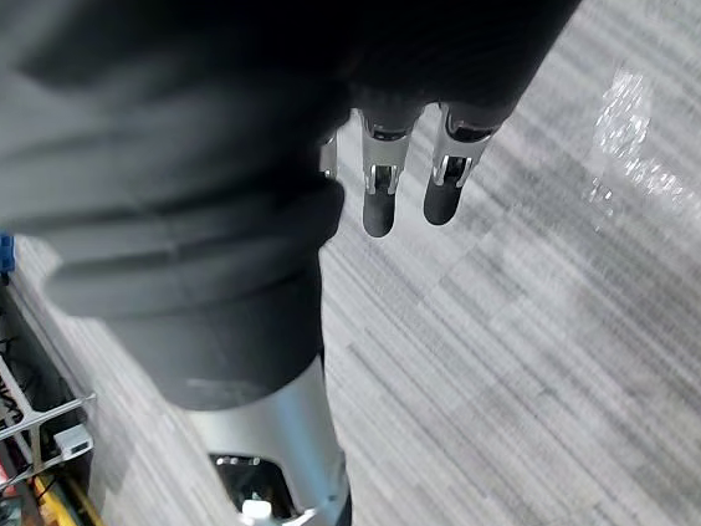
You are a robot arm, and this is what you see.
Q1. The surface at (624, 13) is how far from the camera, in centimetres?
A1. about 50.3cm

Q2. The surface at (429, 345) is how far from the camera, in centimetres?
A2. about 68.2cm

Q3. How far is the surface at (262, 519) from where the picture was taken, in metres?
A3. about 0.095m

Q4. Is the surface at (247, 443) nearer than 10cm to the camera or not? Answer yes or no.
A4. yes

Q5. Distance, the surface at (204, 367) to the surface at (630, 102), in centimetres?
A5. about 63.2cm

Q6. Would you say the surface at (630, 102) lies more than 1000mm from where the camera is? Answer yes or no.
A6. no

